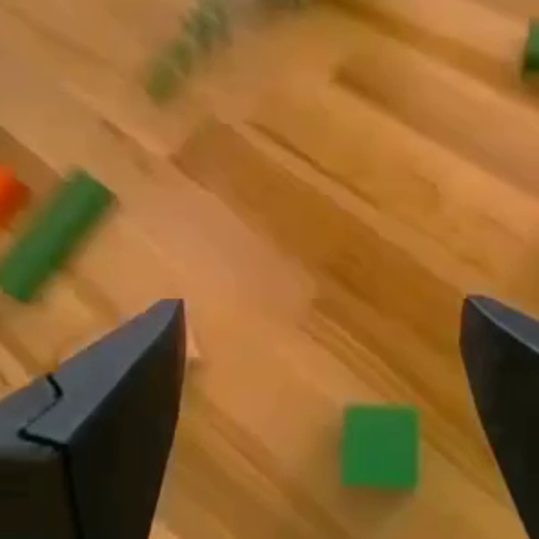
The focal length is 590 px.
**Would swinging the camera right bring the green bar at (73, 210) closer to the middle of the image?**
no

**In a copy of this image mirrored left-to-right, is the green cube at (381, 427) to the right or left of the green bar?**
left

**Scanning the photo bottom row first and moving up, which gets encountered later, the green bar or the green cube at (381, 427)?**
the green bar

